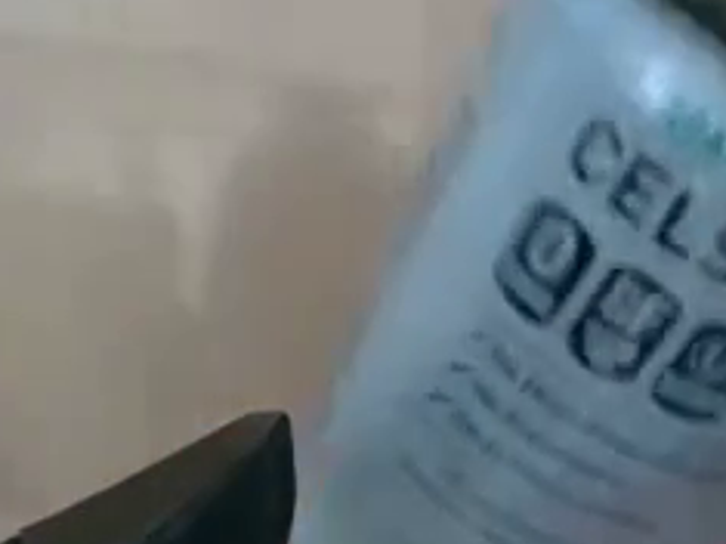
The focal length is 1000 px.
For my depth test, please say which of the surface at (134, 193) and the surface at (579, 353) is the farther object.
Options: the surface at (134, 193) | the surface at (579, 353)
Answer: the surface at (134, 193)
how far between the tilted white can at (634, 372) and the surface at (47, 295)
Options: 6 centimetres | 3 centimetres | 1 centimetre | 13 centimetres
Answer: 13 centimetres
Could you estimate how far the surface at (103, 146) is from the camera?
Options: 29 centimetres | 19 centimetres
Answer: 19 centimetres
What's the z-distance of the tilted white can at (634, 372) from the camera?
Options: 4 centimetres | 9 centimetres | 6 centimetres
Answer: 9 centimetres
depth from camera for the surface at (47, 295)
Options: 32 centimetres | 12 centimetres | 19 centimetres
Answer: 19 centimetres
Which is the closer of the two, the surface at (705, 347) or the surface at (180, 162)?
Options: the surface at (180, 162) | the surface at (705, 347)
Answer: the surface at (705, 347)
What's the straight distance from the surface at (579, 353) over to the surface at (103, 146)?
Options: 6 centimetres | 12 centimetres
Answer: 12 centimetres
